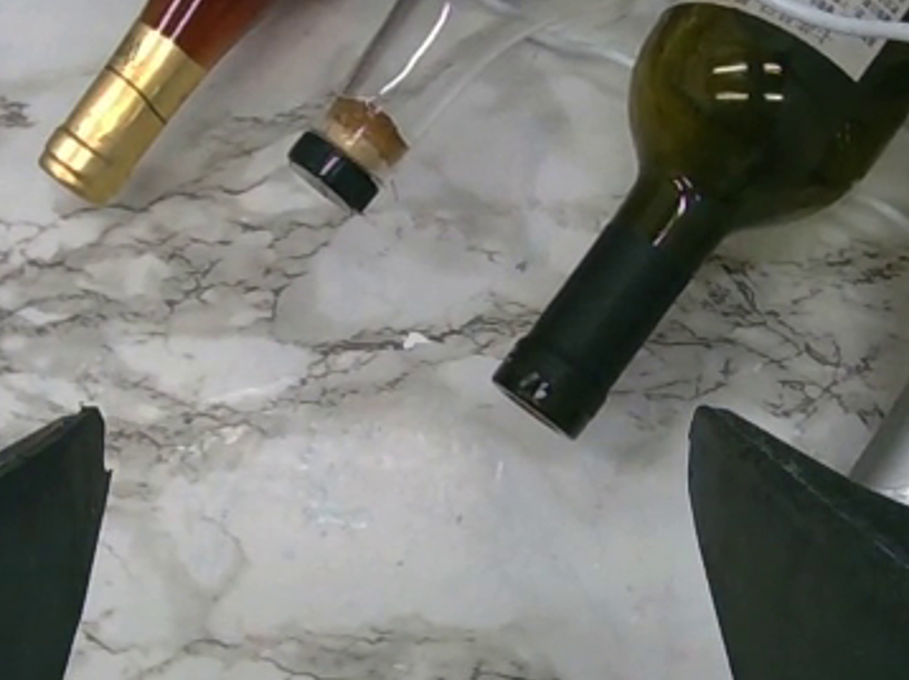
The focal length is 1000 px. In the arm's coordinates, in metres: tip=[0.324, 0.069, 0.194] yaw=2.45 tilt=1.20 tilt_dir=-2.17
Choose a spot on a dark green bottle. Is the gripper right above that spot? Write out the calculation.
Dark green bottle: pixel (765, 110)
Spot straight below the gripper: (549, 538)
Gap right in the picture ≈ 0.072 m
Gap up in the picture ≈ 0.103 m
Picture right, in the arm's axes = (cos(yaw), sin(yaw)) = (cos(2.45), sin(2.45)) = (-0.770, 0.638)
Picture up, in the arm's axes = (-sin(yaw), cos(yaw)) = (-0.638, -0.770)
Move = gap right × picture right + gap up × picture up = 0.072 × (-0.770, 0.638) + 0.103 × (-0.638, -0.770) = (-0.121, -0.033) m
New position = tip + move = (0.324, 0.069) + (-0.121, -0.033) = (0.203, 0.036) m
Length of the move = √((-0.121)² + (-0.033)²) = 0.125 m
Lined up (within 0.02 m)? 0.125 ≥ 0.02, so no
